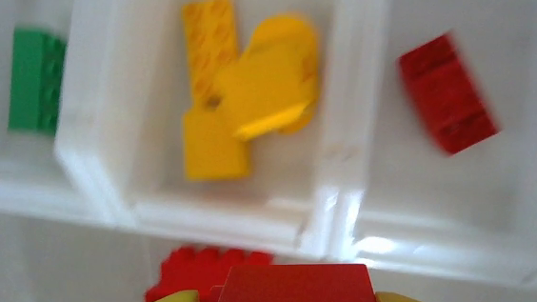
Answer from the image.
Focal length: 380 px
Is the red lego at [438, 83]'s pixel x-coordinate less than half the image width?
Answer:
no
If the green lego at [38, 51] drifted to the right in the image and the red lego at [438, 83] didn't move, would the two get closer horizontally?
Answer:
yes
